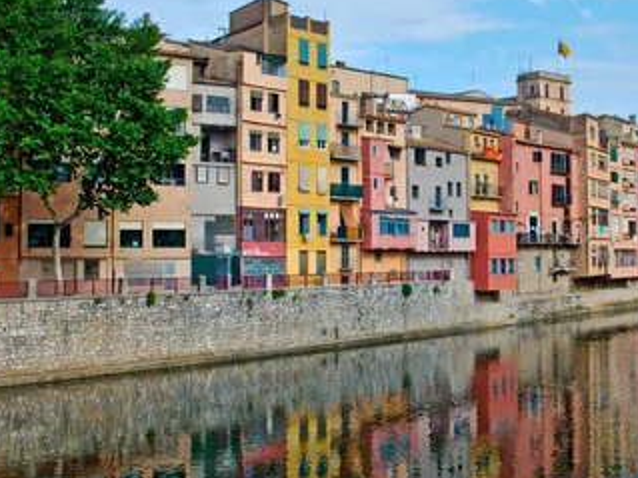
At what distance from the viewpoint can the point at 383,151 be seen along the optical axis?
62.6 metres

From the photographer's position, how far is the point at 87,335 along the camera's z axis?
4165cm

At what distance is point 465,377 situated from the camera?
4487cm

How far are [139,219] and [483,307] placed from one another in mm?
26176

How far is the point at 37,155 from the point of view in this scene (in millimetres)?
40320

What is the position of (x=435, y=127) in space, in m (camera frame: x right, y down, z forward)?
(8.38, -8.08, 71.94)

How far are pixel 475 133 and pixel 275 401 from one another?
128 ft

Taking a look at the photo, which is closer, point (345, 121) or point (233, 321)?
point (233, 321)

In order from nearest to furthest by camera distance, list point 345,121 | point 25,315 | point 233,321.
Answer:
1. point 25,315
2. point 233,321
3. point 345,121

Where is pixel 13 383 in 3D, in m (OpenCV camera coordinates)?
(-11.49, 5.40, 38.98)

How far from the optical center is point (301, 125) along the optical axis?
57150 mm

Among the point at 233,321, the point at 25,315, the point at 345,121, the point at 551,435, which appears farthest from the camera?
the point at 345,121

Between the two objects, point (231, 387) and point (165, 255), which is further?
point (165, 255)

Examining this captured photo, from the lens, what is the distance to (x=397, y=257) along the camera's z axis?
6419 cm

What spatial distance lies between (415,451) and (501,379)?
15.1m

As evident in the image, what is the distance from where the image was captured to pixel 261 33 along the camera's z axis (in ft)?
190

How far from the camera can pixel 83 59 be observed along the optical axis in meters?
43.2

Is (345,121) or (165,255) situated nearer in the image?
(165,255)

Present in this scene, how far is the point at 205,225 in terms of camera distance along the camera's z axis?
52.9 meters

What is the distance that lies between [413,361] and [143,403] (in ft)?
54.3

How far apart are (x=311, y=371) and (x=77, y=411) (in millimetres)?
12764

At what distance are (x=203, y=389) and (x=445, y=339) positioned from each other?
74.8 ft

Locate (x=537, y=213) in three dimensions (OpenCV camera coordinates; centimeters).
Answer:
(1704, -202, 7770)
